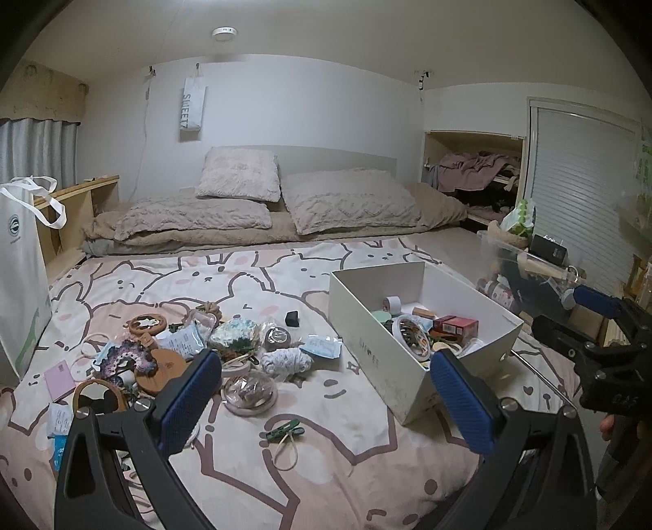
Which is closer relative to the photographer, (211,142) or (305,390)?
(305,390)

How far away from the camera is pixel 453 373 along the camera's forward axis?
8.9cm

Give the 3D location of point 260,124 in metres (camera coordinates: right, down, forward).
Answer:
(-0.338, -0.825, 1.119)

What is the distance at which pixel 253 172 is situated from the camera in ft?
3.383

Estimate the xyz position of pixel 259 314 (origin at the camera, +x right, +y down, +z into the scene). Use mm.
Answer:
(-143, 77, 544)

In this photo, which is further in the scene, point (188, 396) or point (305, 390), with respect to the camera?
point (305, 390)

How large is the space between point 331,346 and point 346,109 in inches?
54.22

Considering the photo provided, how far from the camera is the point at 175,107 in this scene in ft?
2.950

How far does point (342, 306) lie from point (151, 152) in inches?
50.80

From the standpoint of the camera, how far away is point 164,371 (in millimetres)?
321

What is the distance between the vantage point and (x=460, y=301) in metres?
0.485

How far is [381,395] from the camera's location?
1.143 ft

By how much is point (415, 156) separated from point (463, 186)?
0.454 meters

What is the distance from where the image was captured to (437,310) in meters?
0.562

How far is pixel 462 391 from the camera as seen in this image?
0.080 meters

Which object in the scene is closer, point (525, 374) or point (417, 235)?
point (525, 374)

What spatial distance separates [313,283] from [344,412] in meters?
0.409

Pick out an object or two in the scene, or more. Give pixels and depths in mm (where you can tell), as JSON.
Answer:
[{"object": "clear dome lid", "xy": [249, 392]}, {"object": "bed", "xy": [122, 281], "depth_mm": 589}, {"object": "green clip", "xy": [283, 431], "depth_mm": 272}]
